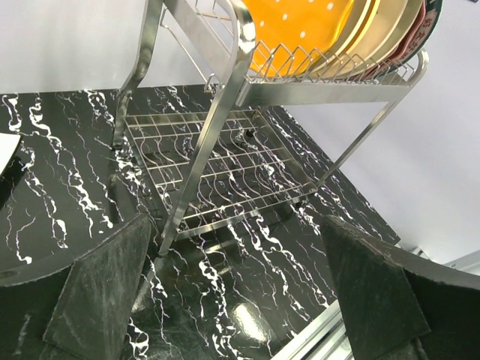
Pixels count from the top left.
Verify: TCP axis passes within 0.047m of the yellow plate located at (307, 24).
1: Yes
2: No
-> 2: No
What forward advance puts the fingertips level with the yellow plate located at (307, 24)?
1: 0.17m
2: 0.10m
3: 0.30m
-> 3: 0.30m
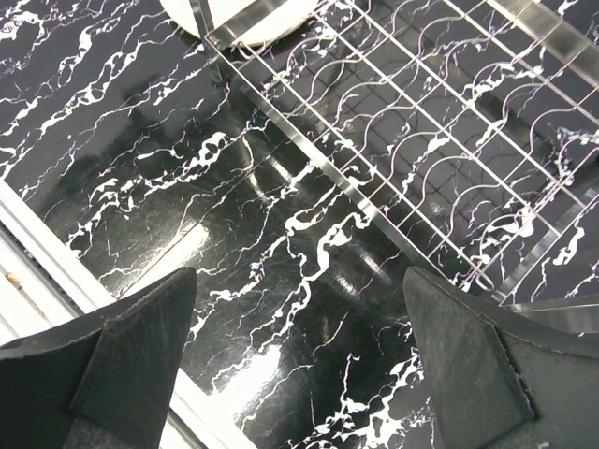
What forward advance puts the fingertips level with the white plate located at (287, 18)?
1: 3.18m
2: 0.40m
3: 0.80m
4: 1.59m
-> 2: 0.40m
